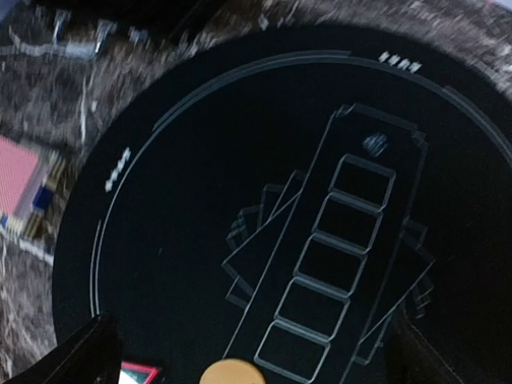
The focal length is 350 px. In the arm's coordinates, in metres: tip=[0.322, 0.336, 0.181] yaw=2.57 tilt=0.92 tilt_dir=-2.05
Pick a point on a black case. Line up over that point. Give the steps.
Black case: at (161, 10)
Where the gripper would land: (281, 330)
Offset right in the image ≈ -0.120 m
Offset up in the image ≈ 0.315 m
Image right, in the arm's axes = (cos(yaw), sin(yaw)) = (cos(2.57), sin(2.57)) = (-0.841, 0.541)
Image up, in the arm's axes = (-sin(yaw), cos(yaw)) = (-0.541, -0.841)
Move = offset right × image right + offset up × image up = -0.120 × (-0.841, 0.541) + 0.315 × (-0.541, -0.841) = (-0.069, -0.330) m
Target = tip + move = (0.322, 0.336) + (-0.069, -0.330) = (0.253, 0.006) m
Distance to move = √((-0.069)² + (-0.330)²) = 0.337 m
Lined up to begin with (within 0.02 m)? 0.337 ≥ 0.02, so no
